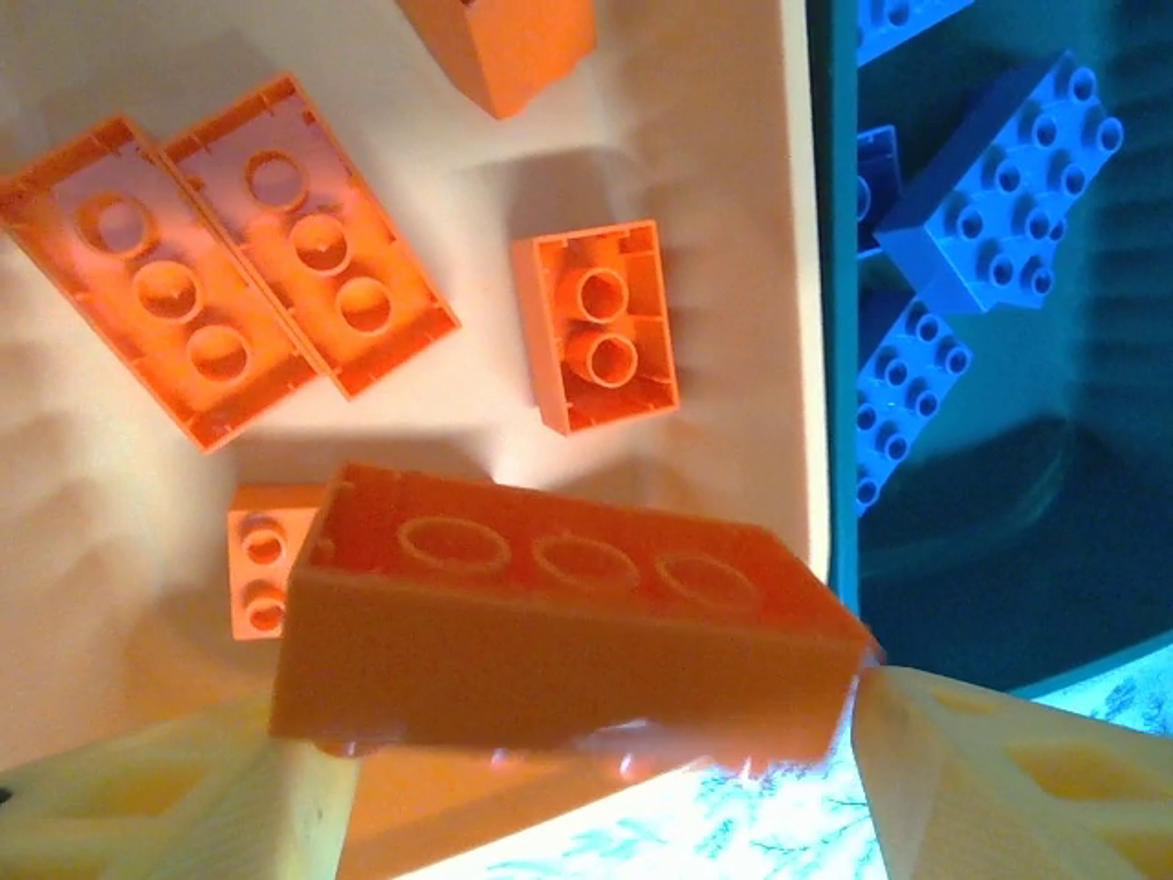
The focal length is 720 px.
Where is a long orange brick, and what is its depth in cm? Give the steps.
Location: (550, 633)
Endpoints: (288, 601), (853, 678)
Span in pixels = √((853 - 288)² + (678 - 601)²) = 570 px
Physical span ≈ 5.8 cm
Depth = focal length × physical span / span in pixels = 720 × 5.8 / 570 = 7.3 cm
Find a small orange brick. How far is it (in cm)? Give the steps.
Location: (263, 554)
Endpoints: (235, 638), (281, 487)
Span in pixels = √((281 - 235)² + (638 - 487)²) = 158 px
Physical span ≈ 3.6 cm
Depth = focal length × physical span / span in pixels = 720 × 3.6 / 158 = 16.4 cm
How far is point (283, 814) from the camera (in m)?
0.073
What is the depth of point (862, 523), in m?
0.241
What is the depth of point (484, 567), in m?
0.072
